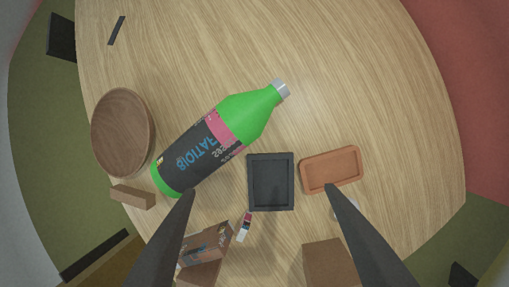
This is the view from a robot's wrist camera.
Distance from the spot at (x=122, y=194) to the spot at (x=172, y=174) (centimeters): 15.1
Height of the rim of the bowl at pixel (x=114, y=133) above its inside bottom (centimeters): 4.8
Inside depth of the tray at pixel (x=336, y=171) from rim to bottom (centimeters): 0.8
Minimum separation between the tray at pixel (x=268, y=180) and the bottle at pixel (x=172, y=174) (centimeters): 1.2
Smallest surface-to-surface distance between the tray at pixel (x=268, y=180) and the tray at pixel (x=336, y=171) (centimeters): 0.8
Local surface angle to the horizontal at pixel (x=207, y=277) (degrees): 90
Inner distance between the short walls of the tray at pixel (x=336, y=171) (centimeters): 8.6
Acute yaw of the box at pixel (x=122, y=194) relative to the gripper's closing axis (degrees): 8
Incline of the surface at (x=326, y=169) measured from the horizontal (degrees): 0
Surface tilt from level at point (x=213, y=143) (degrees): 12
